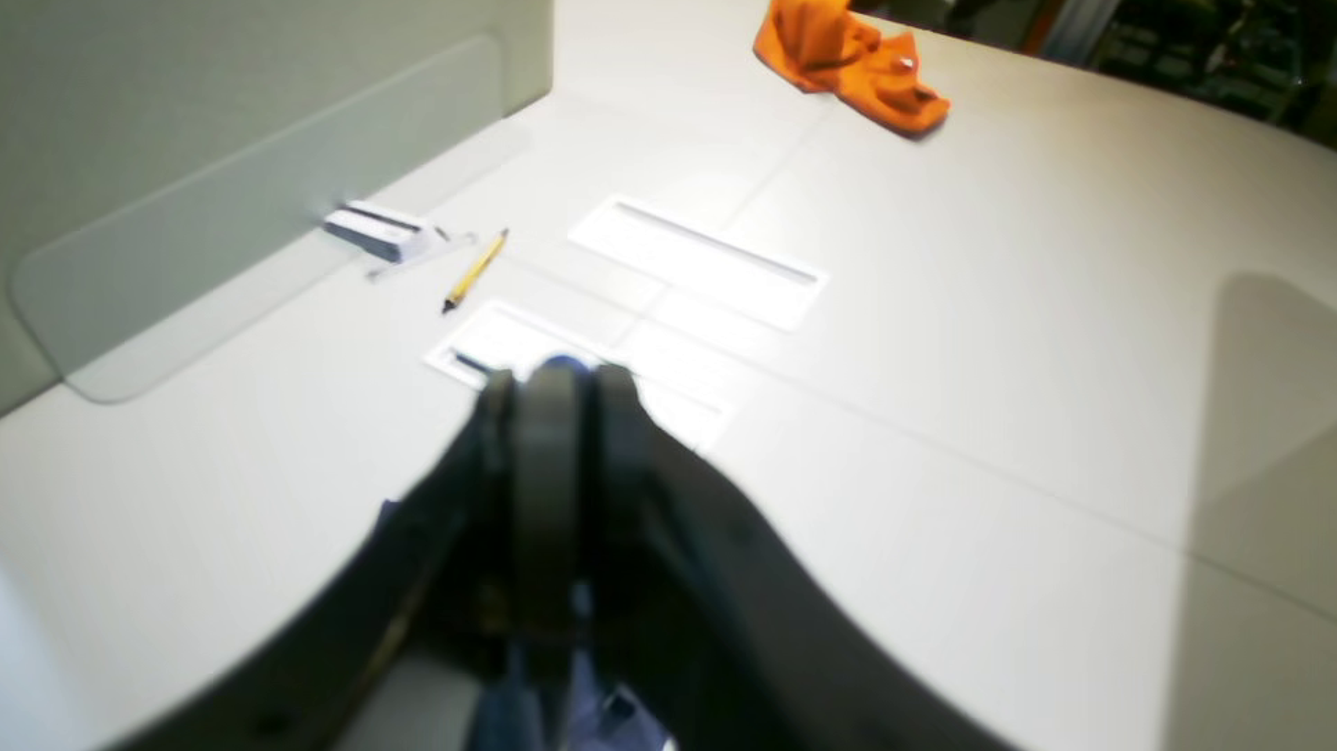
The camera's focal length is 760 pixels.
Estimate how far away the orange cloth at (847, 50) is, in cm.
96.4
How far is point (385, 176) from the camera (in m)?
0.751
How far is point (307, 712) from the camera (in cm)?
5.9
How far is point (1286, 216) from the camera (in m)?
0.804
